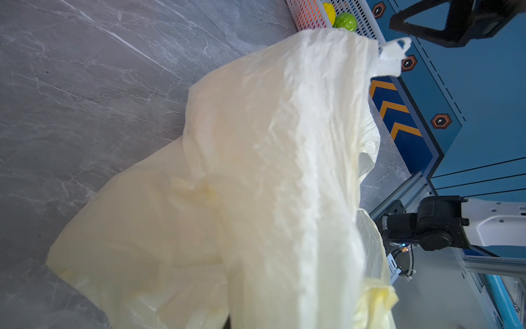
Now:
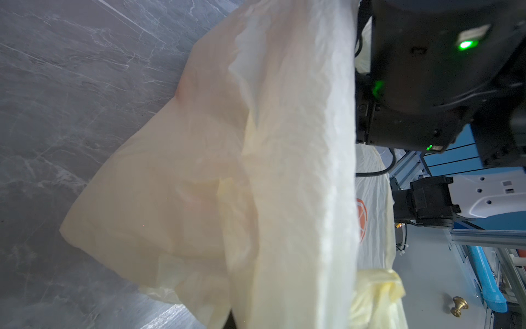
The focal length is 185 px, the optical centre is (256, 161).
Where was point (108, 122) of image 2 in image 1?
[130, 148]
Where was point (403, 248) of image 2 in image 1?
[411, 274]
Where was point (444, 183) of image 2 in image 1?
moved
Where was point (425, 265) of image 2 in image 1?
[435, 293]
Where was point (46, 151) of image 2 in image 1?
[79, 174]
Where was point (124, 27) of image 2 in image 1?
[148, 67]
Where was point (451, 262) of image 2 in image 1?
[465, 291]
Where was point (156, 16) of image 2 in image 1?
[175, 56]
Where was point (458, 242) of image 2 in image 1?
[473, 270]
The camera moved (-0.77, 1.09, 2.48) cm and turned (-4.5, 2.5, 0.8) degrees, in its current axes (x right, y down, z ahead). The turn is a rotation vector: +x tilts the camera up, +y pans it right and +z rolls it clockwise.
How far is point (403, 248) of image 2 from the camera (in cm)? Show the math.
In image 1: (411, 274)
Lens distortion: small, but non-square pixels can throw off triangulation
Depth by eye ≈ 45.3 cm
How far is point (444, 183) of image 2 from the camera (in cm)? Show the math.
In image 1: it moved, so can't triangulate
Depth by eye ≈ 34.0 cm
